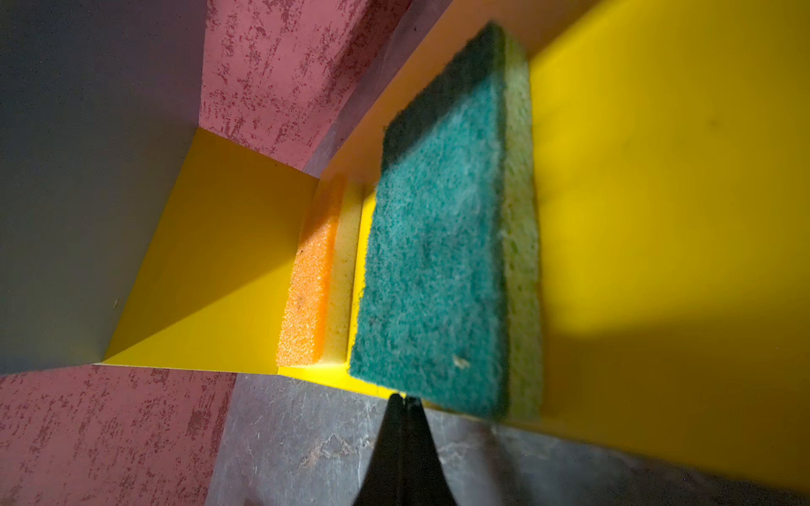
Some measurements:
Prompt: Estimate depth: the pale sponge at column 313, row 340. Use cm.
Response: I'd say 15.5 cm.

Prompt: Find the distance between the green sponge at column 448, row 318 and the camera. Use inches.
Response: 3.1 in.

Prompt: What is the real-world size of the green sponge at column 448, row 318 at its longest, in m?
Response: Somewhere around 0.112 m.

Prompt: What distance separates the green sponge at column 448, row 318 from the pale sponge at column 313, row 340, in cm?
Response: Approximately 10.3 cm.

